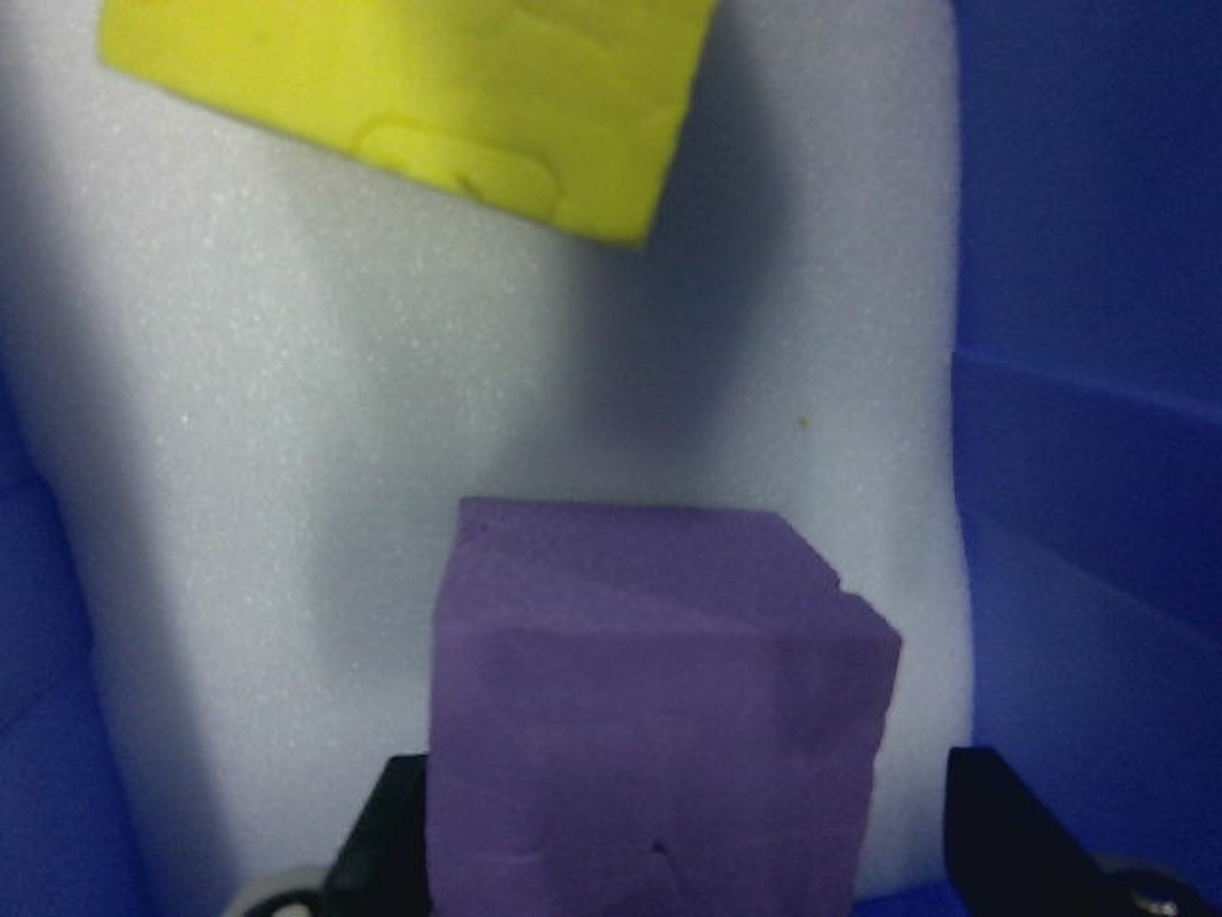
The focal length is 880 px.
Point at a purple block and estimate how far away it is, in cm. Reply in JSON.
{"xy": [663, 682], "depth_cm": 11.2}
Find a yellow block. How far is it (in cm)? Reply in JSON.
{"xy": [541, 109], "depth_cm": 10.4}
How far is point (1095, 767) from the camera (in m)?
0.150
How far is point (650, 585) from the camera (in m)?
0.129
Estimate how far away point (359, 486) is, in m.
0.167
